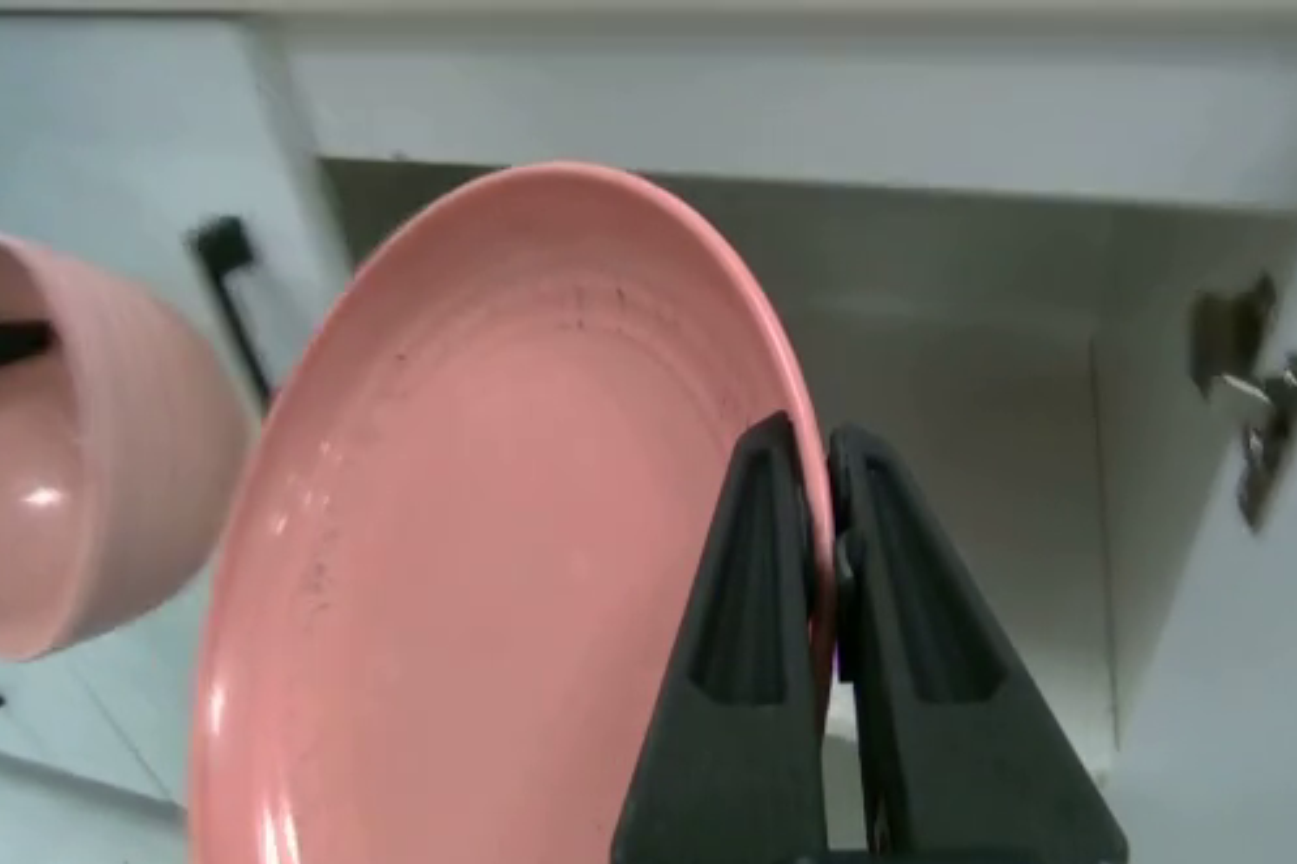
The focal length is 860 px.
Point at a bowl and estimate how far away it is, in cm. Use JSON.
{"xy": [45, 445], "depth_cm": 35.6}
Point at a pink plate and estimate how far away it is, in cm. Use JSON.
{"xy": [489, 536], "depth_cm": 17.7}
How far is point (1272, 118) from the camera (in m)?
0.245
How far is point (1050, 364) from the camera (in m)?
0.742
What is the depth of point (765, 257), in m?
0.871
